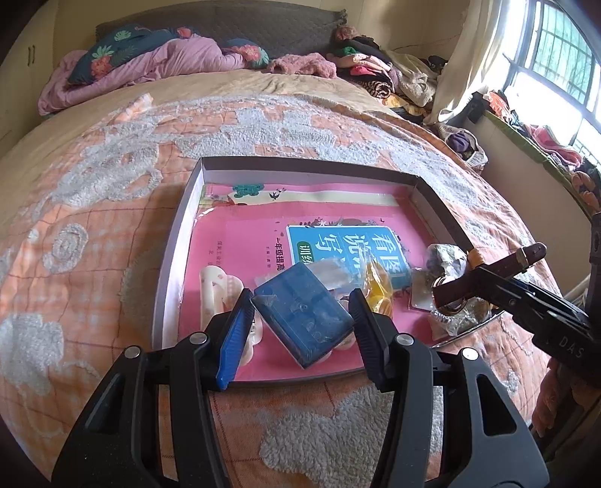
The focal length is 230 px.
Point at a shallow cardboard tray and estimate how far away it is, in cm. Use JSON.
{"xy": [173, 240], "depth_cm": 16.0}
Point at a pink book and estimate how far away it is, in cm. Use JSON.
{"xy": [259, 240], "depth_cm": 21.3}
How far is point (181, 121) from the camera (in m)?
0.395
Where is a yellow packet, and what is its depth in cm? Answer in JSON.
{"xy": [379, 289], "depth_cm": 16.2}
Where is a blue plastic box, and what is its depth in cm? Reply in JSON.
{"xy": [302, 313], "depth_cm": 9.5}
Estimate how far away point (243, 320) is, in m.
0.097
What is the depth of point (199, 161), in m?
0.231
